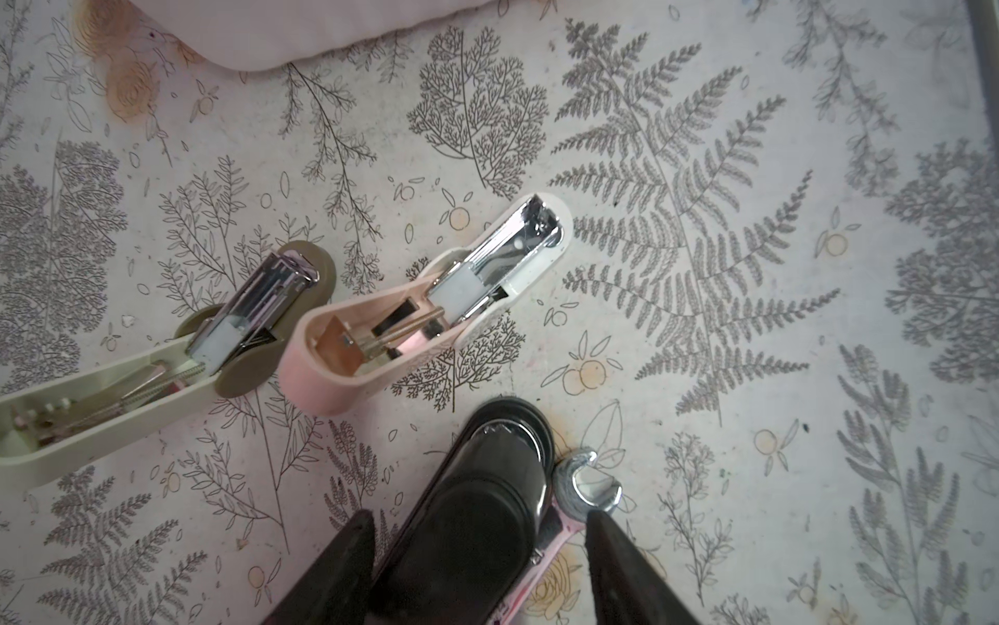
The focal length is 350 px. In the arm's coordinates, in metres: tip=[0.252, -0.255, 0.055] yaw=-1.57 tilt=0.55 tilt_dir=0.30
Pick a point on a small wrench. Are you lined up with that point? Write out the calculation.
Small wrench: at (570, 495)
Spot straight below the gripper: (482, 529)
Error right in the image ≈ 0.027 m
Error up in the image ≈ -0.008 m, after correcting for the viewing angle (in raw pixels, the point is above the landing spot)
Image right, in the arm's axes = (cos(yaw), sin(yaw)) = (cos(-1.57), sin(-1.57)) = (0.001, -1.000)
Image up, in the arm's axes = (-sin(yaw), cos(yaw)) = (1.000, 0.001)
Move = error right · image right + error up · image up = 0.027 · (0.001, -1.000) + (-0.008) · (1.000, 0.001) = (-0.008, -0.027) m
New position = tip + move = (0.252, -0.255) + (-0.008, -0.027) = (0.244, -0.282) m
Length of the move = √((-0.008)² + (-0.027)²) = 0.028 m
Lined up (within 0.02 m)? 0.028 ≥ 0.02, so no
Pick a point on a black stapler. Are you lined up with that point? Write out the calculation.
Black stapler: at (470, 503)
Spot straight below the gripper: (482, 529)
Error right in the image ≈ 0.000 m
Error up in the image ≈ 0.013 m
Image right, in the arm's axes = (cos(yaw), sin(yaw)) = (cos(-1.57), sin(-1.57)) = (0.001, -1.000)
Image up, in the arm's axes = (-sin(yaw), cos(yaw)) = (1.000, 0.001)
Move = error right · image right + error up · image up = 0.000 · (0.001, -1.000) + 0.013 · (1.000, 0.001) = (0.013, 0.000) m
New position = tip + move = (0.252, -0.255) + (0.013, 0.000) = (0.265, -0.255) m
Length of the move = √(0.013² + 0.000²) = 0.013 m
Lined up (within 0.02 m)? 0.013 < 0.02, so yes
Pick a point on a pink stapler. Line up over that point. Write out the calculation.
Pink stapler: at (427, 319)
Spot straight below the gripper: (482, 529)
Error right in the image ≈ -0.021 m
Error up in the image ≈ 0.054 m
Image right, in the arm's axes = (cos(yaw), sin(yaw)) = (cos(-1.57), sin(-1.57)) = (0.001, -1.000)
Image up, in the arm's axes = (-sin(yaw), cos(yaw)) = (1.000, 0.001)
Move = error right · image right + error up · image up = -0.021 · (0.001, -1.000) + 0.054 · (1.000, 0.001) = (0.054, 0.021) m
New position = tip + move = (0.252, -0.255) + (0.054, 0.021) = (0.306, -0.234) m
Length of the move = √(0.054² + 0.021²) = 0.058 m
Lined up before moving (within 0.02 m)? 0.058 ≥ 0.02, so no
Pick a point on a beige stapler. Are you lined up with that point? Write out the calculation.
Beige stapler: at (162, 373)
Spot straight below the gripper: (482, 529)
Error right in the image ≈ -0.119 m
Error up in the image ≈ 0.038 m
Image right, in the arm's axes = (cos(yaw), sin(yaw)) = (cos(-1.57), sin(-1.57)) = (0.001, -1.000)
Image up, in the arm's axes = (-sin(yaw), cos(yaw)) = (1.000, 0.001)
Move = error right · image right + error up · image up = -0.119 · (0.001, -1.000) + 0.038 · (1.000, 0.001) = (0.038, 0.119) m
New position = tip + move = (0.252, -0.255) + (0.038, 0.119) = (0.290, -0.136) m
Length of the move = √(0.038² + 0.119²) = 0.125 m
Lined up (within 0.02 m)? 0.125 ≥ 0.02, so no
